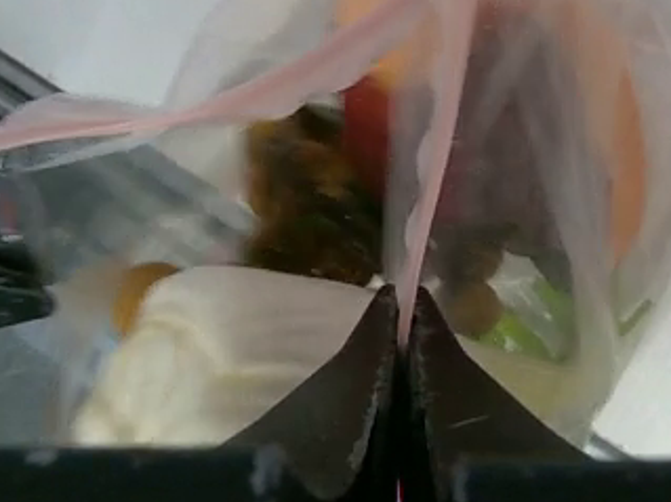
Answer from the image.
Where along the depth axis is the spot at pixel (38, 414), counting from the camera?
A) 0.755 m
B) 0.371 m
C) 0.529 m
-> C
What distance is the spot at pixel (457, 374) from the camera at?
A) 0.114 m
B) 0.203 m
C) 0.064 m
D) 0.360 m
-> A
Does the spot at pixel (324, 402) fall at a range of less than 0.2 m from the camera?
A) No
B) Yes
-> B
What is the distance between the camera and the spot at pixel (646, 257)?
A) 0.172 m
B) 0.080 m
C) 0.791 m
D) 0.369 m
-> D
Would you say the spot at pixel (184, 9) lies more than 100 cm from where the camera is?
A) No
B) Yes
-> A
